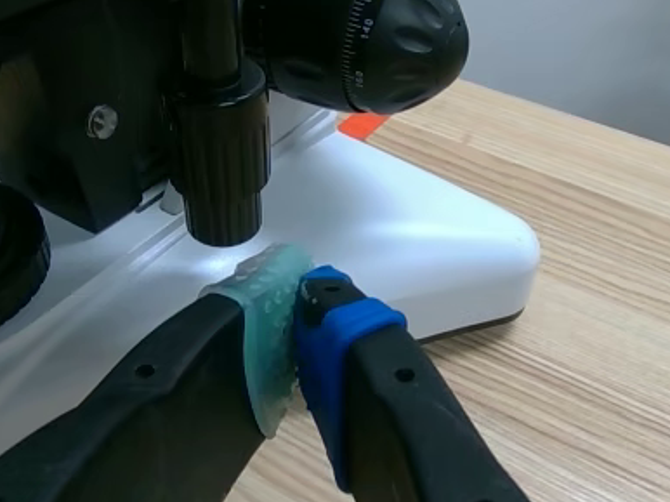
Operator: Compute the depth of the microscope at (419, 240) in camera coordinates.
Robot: Looks like 26.0 centimeters.
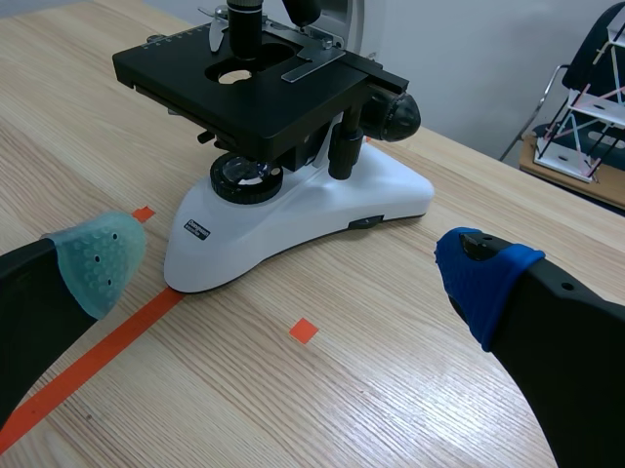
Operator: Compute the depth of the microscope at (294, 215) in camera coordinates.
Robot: Looks like 35.7 centimeters.
